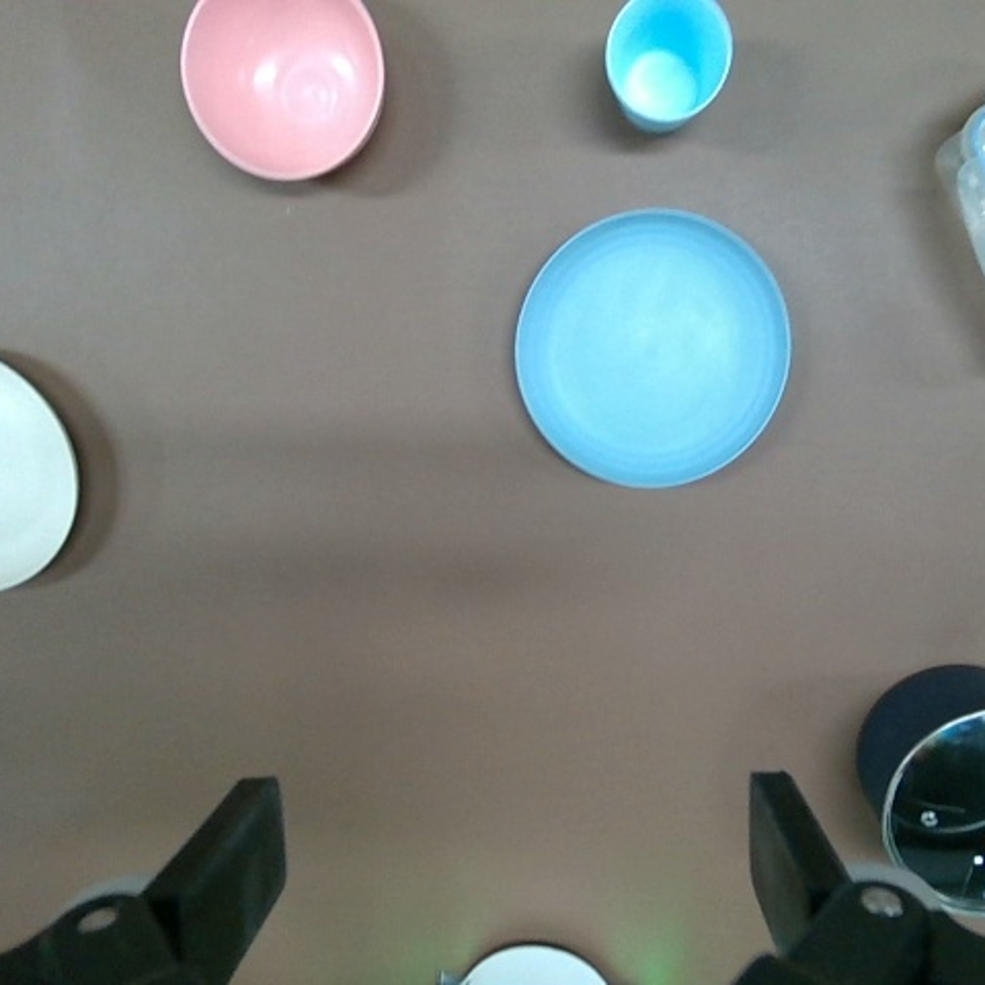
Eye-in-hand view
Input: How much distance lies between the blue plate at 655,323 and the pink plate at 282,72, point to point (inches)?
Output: 12.6
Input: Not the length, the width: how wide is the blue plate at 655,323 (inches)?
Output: 8.0
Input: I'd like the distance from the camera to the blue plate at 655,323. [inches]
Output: 23.5
